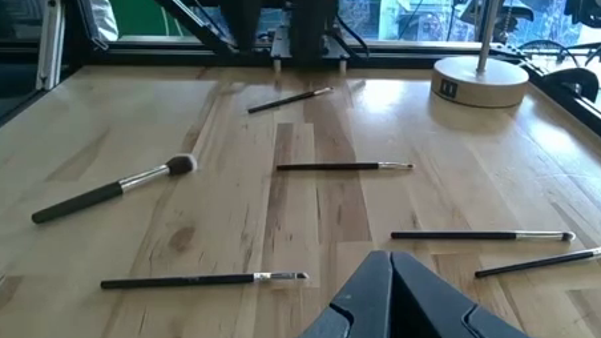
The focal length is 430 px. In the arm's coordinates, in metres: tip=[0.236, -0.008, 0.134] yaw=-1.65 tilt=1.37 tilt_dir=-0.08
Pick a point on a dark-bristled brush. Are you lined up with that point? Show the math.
Dark-bristled brush: pixel (181, 164)
Going straight down, the gripper lands: below the picture
Offset right in the picture ≈ -0.176 m
Offset up in the picture ≈ 0.289 m
Picture right, in the arm's axes = (cos(yaw), sin(yaw)) = (cos(-1.65), sin(-1.65)) = (-0.079, -0.997)
Picture up, in the arm's axes = (-sin(yaw), cos(yaw)) = (0.997, -0.079)
Move = offset right × picture right + offset up × picture up = -0.176 × (-0.079, -0.997) + 0.289 × (0.997, -0.079) = (0.302, 0.153) m
New position = tip + move = (0.236, -0.008) + (0.302, 0.153) = (0.538, 0.145) m
Distance to move = √(0.302² + 0.153²) = 0.339 m
Lined up (within 0.02 m)? 0.339 ≥ 0.02, so no
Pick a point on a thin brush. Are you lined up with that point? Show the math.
Thin brush: pixel (134, 284)
Going straight down, the gripper lands: below the picture
Offset right in the picture ≈ -0.161 m
Offset up in the picture ≈ 0.138 m
Picture right, in the arm's axes = (cos(yaw), sin(yaw)) = (cos(-1.65), sin(-1.65)) = (-0.079, -0.997)
Picture up, in the arm's axes = (-sin(yaw), cos(yaw)) = (0.997, -0.079)
Move = offset right × picture right + offset up × picture up = -0.161 × (-0.079, -0.997) + 0.138 × (0.997, -0.079) = (0.150, 0.150) m
New position = tip + move = (0.236, -0.008) + (0.150, 0.150) = (0.386, 0.142) m
Distance to move = √(0.150² + 0.150²) = 0.212 m
Lined up (within 0.02 m)? 0.212 ≥ 0.02, so no
